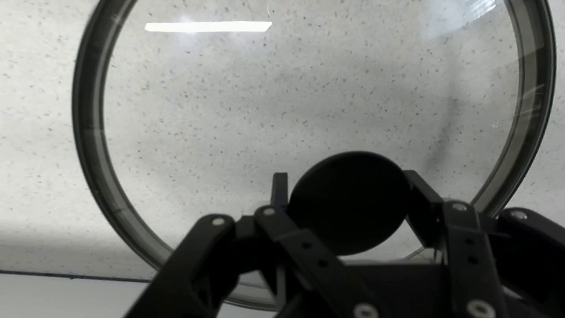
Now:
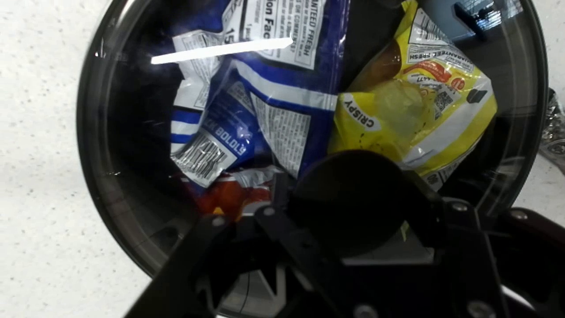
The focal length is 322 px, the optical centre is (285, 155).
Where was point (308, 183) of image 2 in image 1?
moved
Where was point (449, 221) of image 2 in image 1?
on the gripper
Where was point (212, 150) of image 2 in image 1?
out of view
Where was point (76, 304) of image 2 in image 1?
out of view
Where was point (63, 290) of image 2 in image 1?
out of view
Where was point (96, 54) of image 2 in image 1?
moved
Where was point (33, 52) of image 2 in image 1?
out of view
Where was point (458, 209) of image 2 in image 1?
on the gripper
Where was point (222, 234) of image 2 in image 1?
on the gripper
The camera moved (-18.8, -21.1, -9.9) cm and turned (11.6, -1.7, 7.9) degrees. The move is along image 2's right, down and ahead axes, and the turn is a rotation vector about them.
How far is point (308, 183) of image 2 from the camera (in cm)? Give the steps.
In image 1: it moved, so can't triangulate
Estimated depth ≈ 14.4 cm
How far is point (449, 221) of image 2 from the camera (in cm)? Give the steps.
In image 1: it moves with the camera, so can't triangulate
Estimated depth ≈ 10.6 cm
